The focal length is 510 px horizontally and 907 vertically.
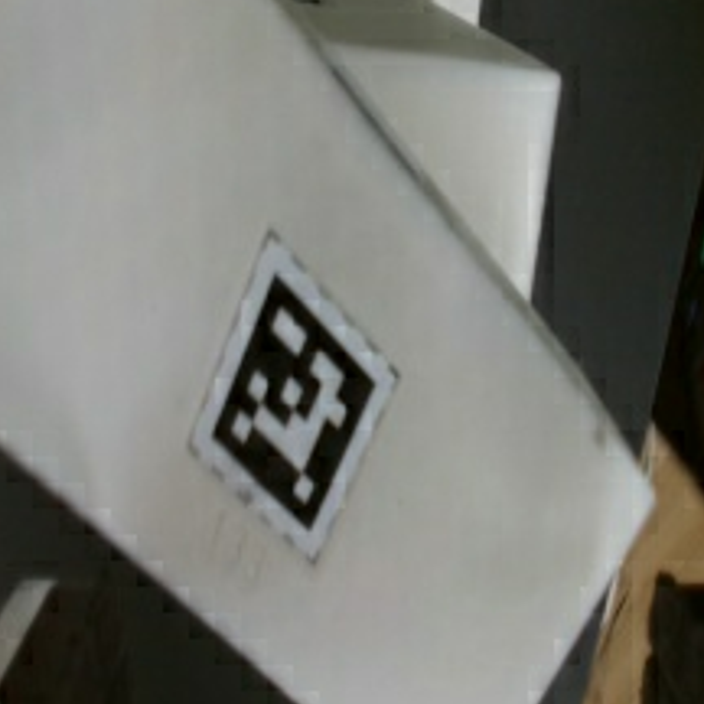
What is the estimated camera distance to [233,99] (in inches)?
2.87

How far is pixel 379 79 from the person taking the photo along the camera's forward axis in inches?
4.41

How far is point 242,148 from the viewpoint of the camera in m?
0.07

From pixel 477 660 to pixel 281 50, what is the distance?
7.1 centimetres

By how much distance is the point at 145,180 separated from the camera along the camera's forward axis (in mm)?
74

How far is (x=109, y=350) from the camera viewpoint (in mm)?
79

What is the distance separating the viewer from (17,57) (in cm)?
7.0

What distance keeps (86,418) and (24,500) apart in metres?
0.23

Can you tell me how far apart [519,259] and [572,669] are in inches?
11.58

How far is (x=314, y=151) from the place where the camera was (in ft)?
0.25

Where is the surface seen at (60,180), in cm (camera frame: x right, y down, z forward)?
(-4.2, -1.4, 7.4)

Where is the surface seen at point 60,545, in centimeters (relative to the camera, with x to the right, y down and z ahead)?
(-15.6, 5.8, 27.6)

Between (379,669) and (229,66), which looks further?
(379,669)

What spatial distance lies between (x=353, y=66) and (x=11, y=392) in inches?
2.83

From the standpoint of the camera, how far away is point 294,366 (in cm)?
8.3

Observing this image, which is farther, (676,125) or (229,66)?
(676,125)

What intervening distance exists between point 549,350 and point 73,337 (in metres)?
0.08

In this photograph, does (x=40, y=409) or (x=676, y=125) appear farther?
(x=676, y=125)

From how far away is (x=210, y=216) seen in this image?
0.08 m

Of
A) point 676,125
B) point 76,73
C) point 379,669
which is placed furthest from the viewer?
point 676,125

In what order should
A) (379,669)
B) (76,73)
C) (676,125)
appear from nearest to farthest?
1. (76,73)
2. (379,669)
3. (676,125)

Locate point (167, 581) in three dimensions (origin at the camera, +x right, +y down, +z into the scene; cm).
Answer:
(-3.2, 2.2, 8.9)

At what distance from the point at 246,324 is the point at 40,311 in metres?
0.03
